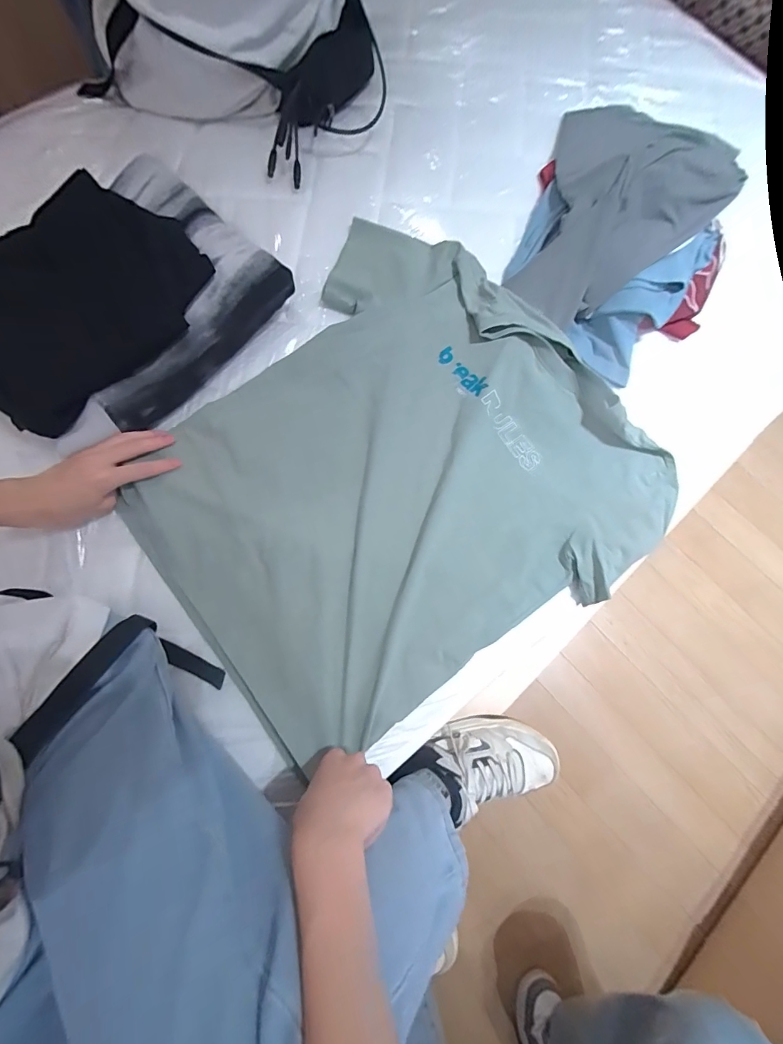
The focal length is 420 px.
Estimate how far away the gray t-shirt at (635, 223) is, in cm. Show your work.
Opposite edges: (642, 112), (562, 330)
Real span ~ 30.0 cm
Span in the image = sqrt((642 - 562)**2 + (330 - 112)**2) = 232 px
Distance = focal length * real span / span in the image = 420 * 30.0 / 232 = 54.3 cm
